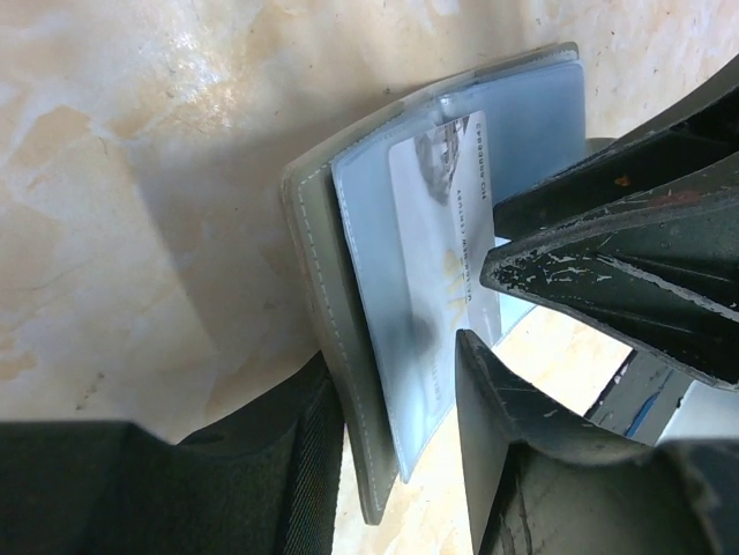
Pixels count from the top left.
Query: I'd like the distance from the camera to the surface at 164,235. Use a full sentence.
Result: In camera coordinates, the surface at 164,235 has a depth of 4.5 inches.
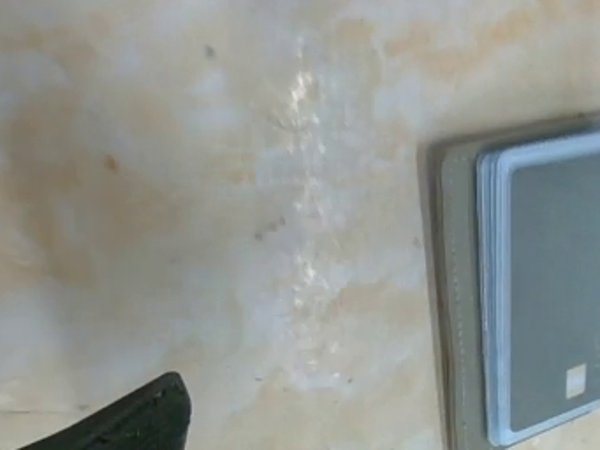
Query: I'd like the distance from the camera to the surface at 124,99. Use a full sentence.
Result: In camera coordinates, the surface at 124,99 has a depth of 7.0 inches.
